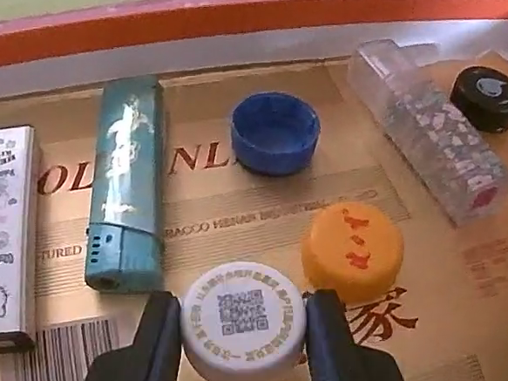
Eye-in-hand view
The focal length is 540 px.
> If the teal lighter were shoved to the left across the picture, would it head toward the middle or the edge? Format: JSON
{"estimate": "the edge"}
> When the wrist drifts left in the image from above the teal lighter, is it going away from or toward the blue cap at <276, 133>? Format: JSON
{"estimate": "away from"}
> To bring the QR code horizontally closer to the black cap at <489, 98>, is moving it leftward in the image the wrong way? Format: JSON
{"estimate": "yes"}
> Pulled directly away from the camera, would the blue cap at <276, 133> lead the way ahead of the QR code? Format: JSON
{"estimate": "yes"}
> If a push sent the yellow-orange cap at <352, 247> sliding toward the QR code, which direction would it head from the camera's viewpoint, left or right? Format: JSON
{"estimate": "left"}
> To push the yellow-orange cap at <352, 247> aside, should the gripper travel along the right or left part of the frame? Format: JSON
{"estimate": "right"}
